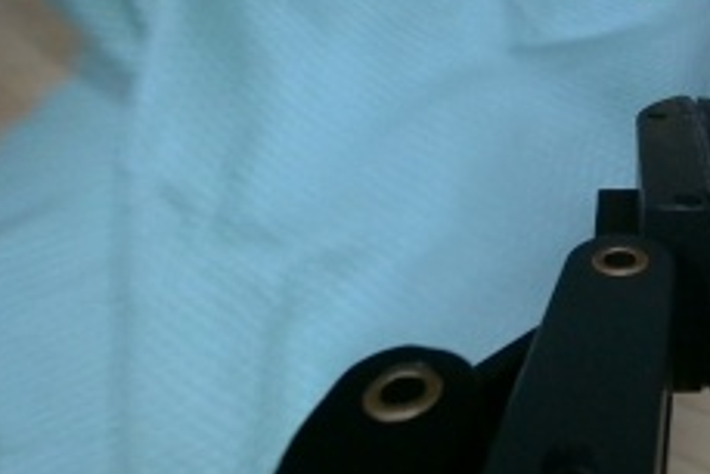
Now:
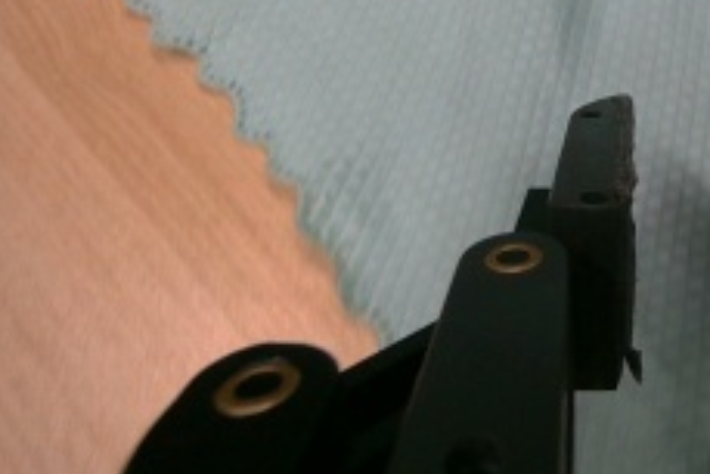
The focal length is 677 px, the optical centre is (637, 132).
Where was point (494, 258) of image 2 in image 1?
on the gripper
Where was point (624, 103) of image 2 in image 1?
on the gripper
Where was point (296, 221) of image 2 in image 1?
out of view
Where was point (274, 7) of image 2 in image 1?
out of view
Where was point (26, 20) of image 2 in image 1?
out of view
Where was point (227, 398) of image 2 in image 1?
on the gripper
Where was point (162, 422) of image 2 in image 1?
on the gripper
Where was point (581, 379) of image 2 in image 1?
on the gripper
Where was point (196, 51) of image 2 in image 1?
out of view
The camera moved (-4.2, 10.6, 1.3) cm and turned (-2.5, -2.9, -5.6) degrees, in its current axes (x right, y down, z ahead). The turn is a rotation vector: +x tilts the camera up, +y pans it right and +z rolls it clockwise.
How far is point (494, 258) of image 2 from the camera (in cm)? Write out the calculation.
Same point in image 1: it moves with the camera, so can't triangulate
Estimated depth ~ 7.0 cm
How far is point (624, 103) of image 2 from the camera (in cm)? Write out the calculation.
Same point in image 1: it moves with the camera, so can't triangulate
Estimated depth ~ 9.8 cm
